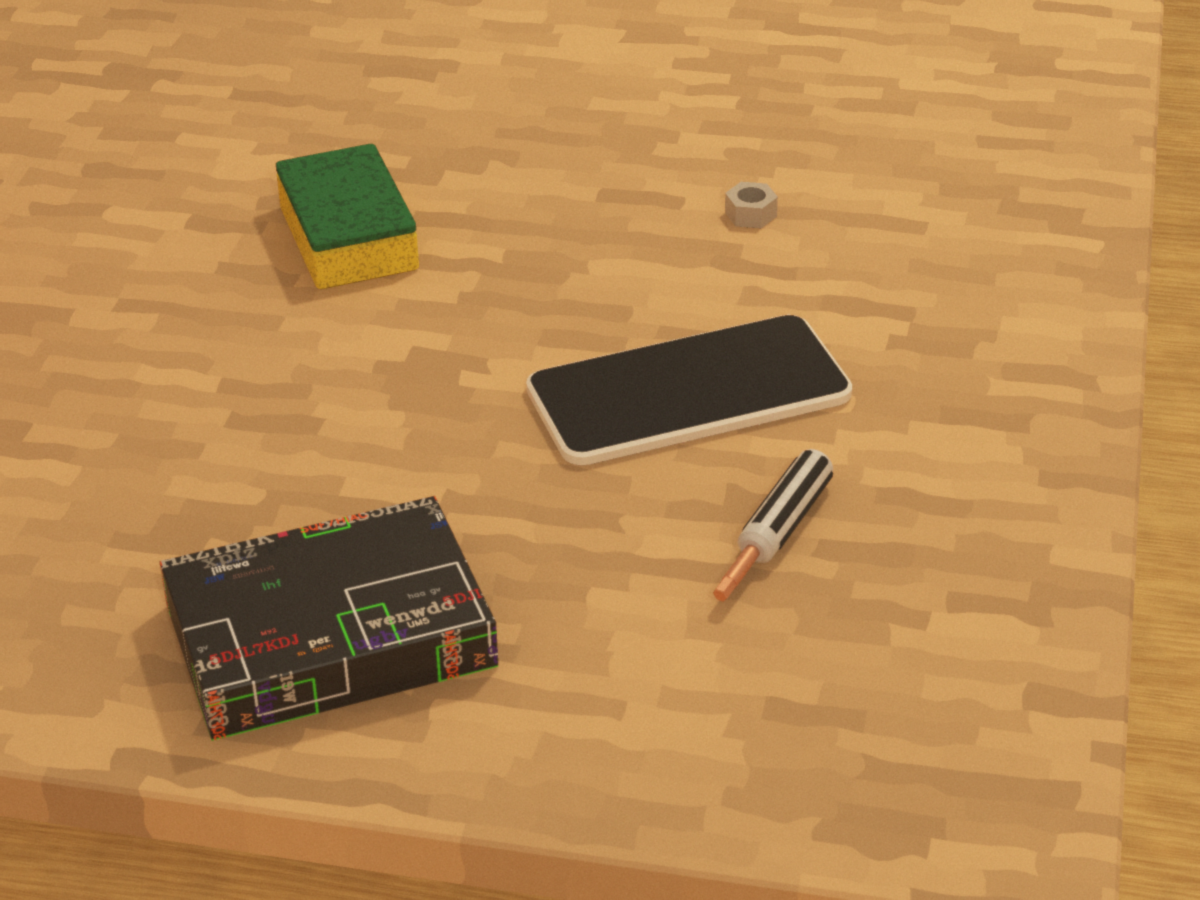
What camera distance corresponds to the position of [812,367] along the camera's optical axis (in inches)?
49.59

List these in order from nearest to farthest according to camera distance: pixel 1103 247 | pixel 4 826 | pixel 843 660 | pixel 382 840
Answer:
pixel 382 840 → pixel 843 660 → pixel 1103 247 → pixel 4 826

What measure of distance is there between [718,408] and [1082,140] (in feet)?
1.135

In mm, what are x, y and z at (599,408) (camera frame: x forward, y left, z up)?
(1235, 0, 21)

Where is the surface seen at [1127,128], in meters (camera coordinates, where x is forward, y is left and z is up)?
(1.452, -0.313, 0.191)

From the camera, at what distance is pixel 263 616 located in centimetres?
108.8

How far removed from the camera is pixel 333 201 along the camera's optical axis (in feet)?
4.411

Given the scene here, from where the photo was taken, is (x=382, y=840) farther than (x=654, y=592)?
No

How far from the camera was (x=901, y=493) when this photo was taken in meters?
1.193

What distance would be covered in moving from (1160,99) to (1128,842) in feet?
4.066

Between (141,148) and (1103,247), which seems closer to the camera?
(1103,247)

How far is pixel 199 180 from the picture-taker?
1.421 m

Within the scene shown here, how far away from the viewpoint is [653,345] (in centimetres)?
127.6

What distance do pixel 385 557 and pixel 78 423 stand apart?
0.219 m

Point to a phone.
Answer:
[686,389]

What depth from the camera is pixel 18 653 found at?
111.3cm

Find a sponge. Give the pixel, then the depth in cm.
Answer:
[347, 216], 133.3 cm

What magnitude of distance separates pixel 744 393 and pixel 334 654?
28.3 cm

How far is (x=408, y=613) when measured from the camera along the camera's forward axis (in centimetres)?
108.8
